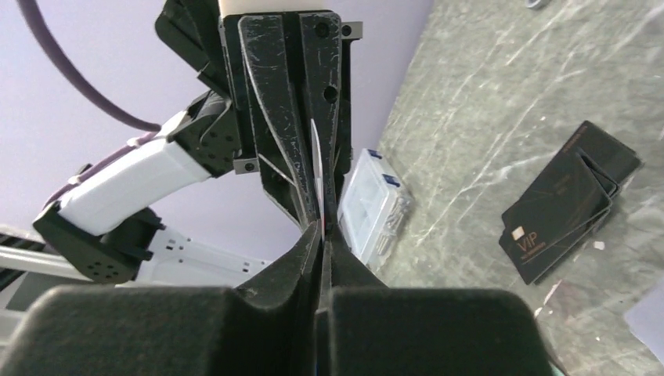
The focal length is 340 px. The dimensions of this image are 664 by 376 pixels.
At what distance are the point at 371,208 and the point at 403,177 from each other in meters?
0.08

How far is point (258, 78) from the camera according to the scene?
0.560 feet

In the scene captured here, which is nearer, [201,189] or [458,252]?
[458,252]

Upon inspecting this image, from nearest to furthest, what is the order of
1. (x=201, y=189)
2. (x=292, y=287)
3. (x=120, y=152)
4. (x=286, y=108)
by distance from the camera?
(x=292, y=287)
(x=286, y=108)
(x=120, y=152)
(x=201, y=189)

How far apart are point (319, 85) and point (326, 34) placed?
0.087ft

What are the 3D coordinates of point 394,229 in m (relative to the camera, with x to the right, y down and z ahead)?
(0.086, 0.065, 0.522)

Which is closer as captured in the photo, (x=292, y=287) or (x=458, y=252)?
(x=292, y=287)

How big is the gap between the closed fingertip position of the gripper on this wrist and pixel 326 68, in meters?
0.08

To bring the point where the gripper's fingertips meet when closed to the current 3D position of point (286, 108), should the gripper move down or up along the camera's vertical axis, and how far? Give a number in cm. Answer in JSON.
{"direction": "up", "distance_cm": 5.8}

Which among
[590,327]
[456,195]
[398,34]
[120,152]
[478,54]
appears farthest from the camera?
[398,34]

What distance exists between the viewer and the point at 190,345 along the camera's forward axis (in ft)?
0.10

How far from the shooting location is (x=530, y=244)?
0.910 ft

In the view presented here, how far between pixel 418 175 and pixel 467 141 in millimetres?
114

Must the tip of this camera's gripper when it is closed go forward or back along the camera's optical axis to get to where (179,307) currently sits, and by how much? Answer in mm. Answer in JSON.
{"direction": "back", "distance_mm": 117}

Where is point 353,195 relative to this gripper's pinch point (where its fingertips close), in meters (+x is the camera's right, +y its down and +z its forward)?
(0.035, -0.001, 0.500)

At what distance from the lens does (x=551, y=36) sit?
1.062 ft

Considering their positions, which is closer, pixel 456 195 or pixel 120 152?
pixel 120 152

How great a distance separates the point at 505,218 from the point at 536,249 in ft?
0.15

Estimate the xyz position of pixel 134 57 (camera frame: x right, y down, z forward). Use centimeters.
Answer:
(-37.9, -23.9, 62.5)

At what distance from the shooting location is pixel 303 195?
0.537 feet

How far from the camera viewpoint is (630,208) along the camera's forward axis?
21.9cm

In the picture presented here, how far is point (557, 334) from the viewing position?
0.24 metres

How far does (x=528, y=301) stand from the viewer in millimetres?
274

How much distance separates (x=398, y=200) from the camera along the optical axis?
1.659 ft

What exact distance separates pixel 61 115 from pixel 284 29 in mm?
691

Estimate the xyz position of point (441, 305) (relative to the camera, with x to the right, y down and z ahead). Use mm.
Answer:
(10, 11, 32)

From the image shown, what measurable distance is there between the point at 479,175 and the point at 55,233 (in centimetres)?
46.2
